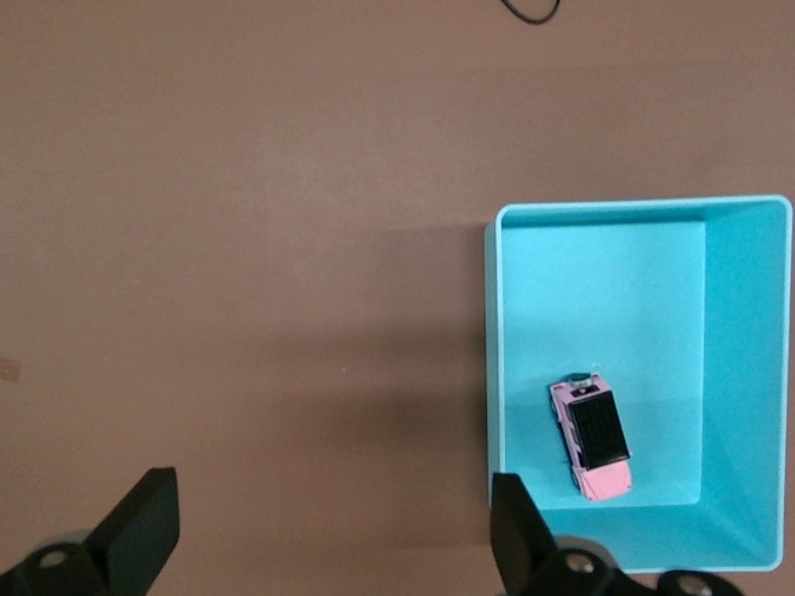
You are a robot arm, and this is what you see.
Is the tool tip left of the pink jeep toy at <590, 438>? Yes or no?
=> Yes
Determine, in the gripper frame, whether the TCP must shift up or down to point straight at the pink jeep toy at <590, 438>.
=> down
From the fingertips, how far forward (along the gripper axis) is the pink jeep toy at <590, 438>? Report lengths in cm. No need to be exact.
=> 32
